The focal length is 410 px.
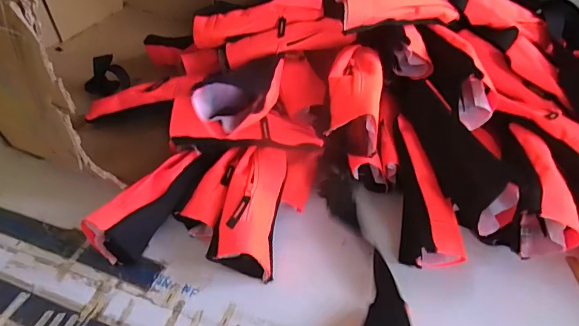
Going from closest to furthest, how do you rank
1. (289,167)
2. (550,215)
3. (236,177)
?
(550,215) < (236,177) < (289,167)

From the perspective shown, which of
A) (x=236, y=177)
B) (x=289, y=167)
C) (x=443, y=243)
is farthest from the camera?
(x=289, y=167)

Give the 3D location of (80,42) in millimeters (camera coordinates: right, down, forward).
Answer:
(-502, -289, 995)

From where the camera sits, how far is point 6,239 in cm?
60.2

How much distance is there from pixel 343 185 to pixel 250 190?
0.14m

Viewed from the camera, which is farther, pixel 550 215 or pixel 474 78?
pixel 474 78

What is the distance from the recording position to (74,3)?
97.8 cm

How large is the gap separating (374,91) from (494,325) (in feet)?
1.05

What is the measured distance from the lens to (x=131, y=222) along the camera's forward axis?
0.55m

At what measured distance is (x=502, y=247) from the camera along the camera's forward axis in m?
0.55

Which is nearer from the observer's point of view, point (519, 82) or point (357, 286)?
point (357, 286)

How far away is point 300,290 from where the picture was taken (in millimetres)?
536

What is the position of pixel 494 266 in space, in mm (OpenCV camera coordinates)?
(269, 135, 543)

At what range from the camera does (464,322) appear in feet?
1.66

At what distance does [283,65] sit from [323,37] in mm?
81

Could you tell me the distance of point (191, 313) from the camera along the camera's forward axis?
0.52 meters

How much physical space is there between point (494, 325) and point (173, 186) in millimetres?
459

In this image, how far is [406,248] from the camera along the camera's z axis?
21.87 inches

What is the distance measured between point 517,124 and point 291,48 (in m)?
0.36

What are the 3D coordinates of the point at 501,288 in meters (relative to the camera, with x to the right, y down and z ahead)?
(0.269, 0.160, 0.526)

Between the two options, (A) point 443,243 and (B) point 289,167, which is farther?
(B) point 289,167

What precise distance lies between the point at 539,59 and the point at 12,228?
822 millimetres

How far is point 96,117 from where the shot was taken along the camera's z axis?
2.362ft
